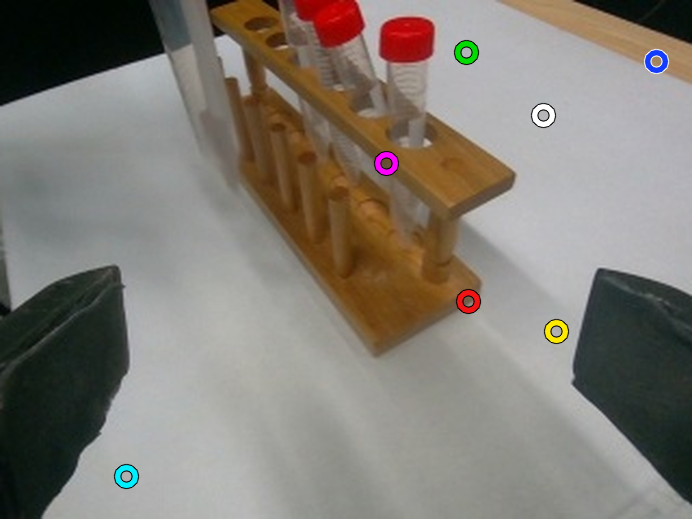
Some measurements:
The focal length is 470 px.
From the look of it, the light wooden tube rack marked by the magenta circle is 8.2 inches from the camera.
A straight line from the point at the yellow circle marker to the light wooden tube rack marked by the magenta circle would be 4.9 inches long.
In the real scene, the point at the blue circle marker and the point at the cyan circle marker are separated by 20.5 inches, point to point.
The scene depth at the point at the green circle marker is 17.0 inches.
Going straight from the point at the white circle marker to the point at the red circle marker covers 7.5 inches.
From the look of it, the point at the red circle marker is 10.1 inches from the camera.
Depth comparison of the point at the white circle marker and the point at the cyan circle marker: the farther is the point at the white circle marker.
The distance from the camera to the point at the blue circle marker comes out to 17.5 inches.
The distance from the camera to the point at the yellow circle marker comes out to 9.7 inches.
